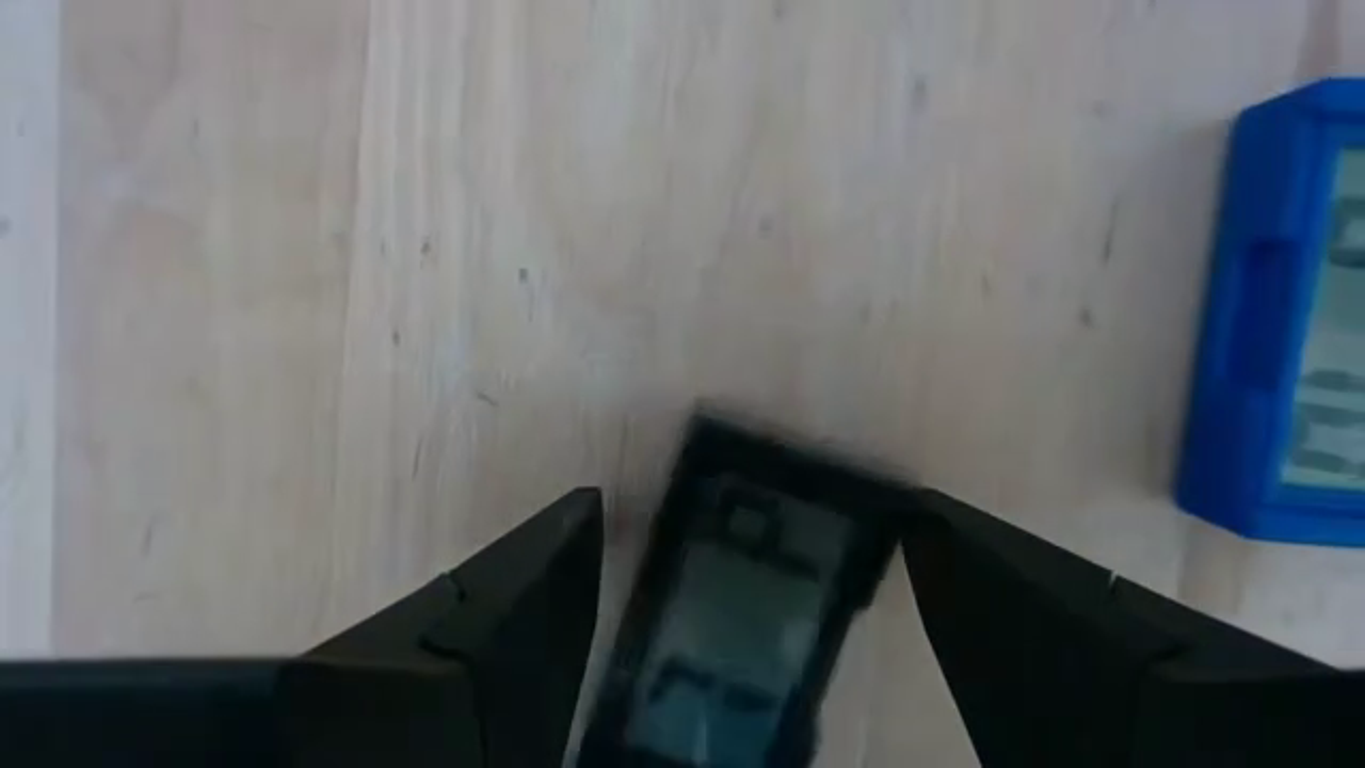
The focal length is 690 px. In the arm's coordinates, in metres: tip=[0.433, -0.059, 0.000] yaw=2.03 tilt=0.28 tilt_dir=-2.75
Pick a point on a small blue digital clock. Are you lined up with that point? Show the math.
Small blue digital clock: pixel (1272, 459)
Going straight down, the gripper lands at: (751, 512)
Error right in the image ≈ 0.073 m
Error up in the image ≈ 0.010 m
Image right, in the arm's axes = (cos(yaw), sin(yaw)) = (cos(2.03), sin(2.03)) = (-0.443, 0.896)
Image up, in the arm's axes = (-sin(yaw), cos(yaw)) = (-0.896, -0.443)
Move = error right * image right + error up * image up = 0.073 * (-0.443, 0.896) + 0.010 * (-0.896, -0.443) = (-0.041, 0.061) m
New position = tip + move = (0.433, -0.059) + (-0.041, 0.061) = (0.392, 0.002) m
Distance to move = sqrt((-0.041)^2 + 0.061^2) = 0.073 m
Lined up (within 0.02 m)? 0.073 >= 0.02, so no
